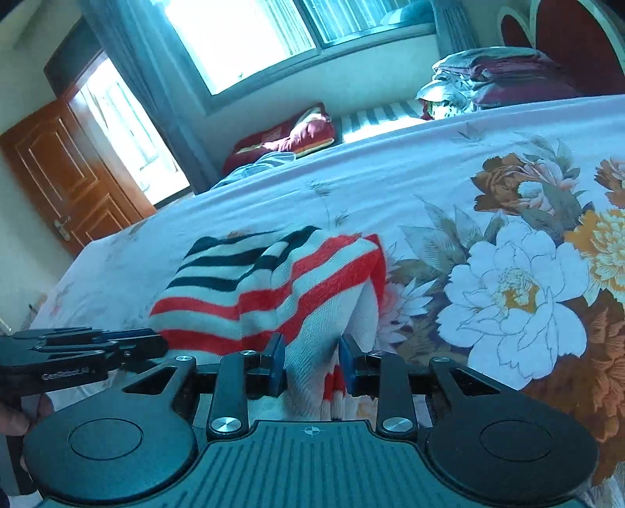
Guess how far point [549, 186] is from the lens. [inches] 8.7
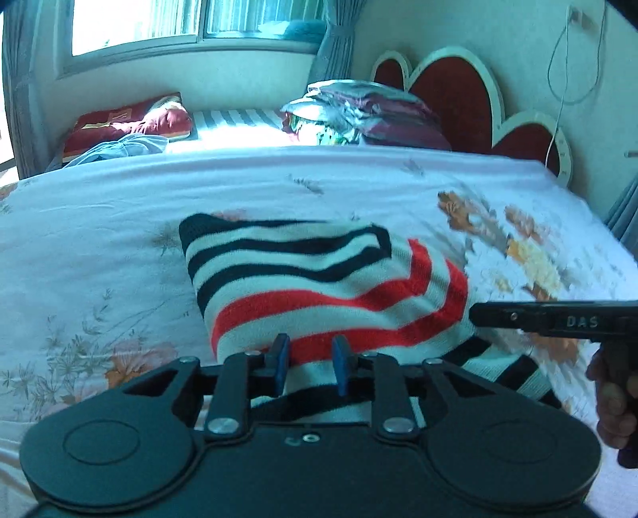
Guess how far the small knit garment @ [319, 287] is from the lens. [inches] 8.5
